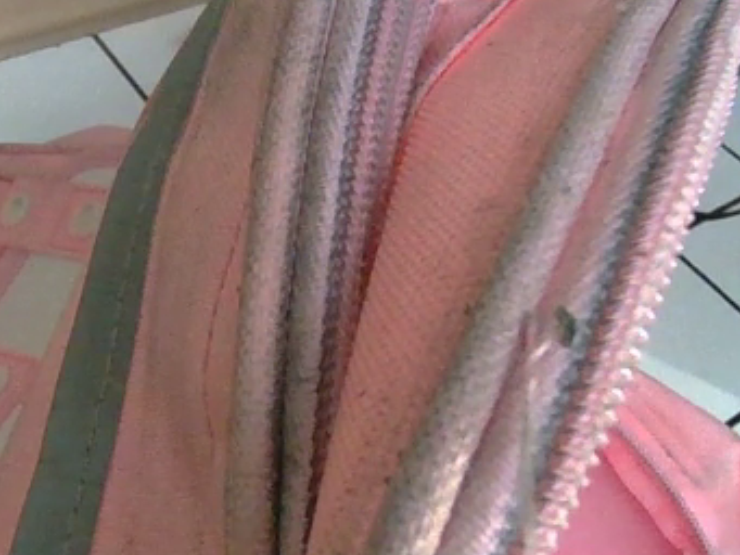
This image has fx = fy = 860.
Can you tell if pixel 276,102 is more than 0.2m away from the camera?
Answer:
no
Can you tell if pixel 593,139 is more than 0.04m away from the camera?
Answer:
yes
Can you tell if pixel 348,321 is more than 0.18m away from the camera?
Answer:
no
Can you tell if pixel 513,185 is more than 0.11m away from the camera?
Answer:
no
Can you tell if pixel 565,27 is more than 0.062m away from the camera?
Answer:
yes
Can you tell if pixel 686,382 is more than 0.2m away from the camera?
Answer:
yes
